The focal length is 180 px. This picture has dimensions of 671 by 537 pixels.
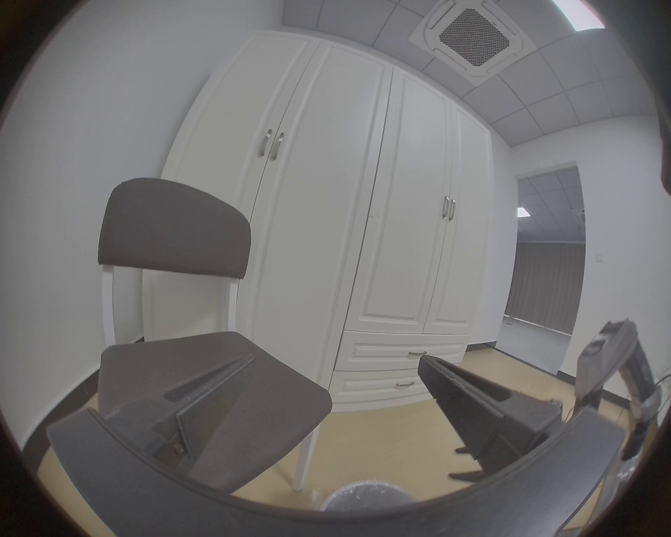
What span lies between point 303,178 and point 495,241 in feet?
7.214

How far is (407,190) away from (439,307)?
1.833ft

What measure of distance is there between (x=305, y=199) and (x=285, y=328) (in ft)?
1.504

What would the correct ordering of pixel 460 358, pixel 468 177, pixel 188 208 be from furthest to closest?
pixel 460 358 → pixel 468 177 → pixel 188 208

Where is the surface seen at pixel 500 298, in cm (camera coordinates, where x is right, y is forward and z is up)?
(207.9, 177.3, -37.1)

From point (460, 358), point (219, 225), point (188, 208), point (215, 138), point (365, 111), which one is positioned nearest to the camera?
point (188, 208)

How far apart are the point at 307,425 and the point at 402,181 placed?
2.684 ft

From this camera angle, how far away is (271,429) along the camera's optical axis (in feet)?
0.657

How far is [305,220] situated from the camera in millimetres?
602

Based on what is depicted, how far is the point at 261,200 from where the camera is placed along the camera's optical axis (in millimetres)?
558

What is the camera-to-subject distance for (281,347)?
624 millimetres

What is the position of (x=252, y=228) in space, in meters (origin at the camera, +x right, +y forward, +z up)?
(-0.274, 0.560, 0.132)

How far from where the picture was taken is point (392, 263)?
0.699m

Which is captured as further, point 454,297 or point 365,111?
point 454,297

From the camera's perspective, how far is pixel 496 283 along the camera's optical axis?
67.21 inches

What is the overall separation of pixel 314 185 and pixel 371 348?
67.1cm

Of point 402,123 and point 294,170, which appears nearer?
point 294,170

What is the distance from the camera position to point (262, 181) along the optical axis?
0.552 metres

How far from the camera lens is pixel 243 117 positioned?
1.644 feet

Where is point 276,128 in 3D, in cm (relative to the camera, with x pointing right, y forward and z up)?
(-21.3, 53.8, 50.6)

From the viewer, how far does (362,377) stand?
0.722 metres

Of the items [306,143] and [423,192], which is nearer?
[306,143]

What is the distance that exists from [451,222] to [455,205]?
93 millimetres
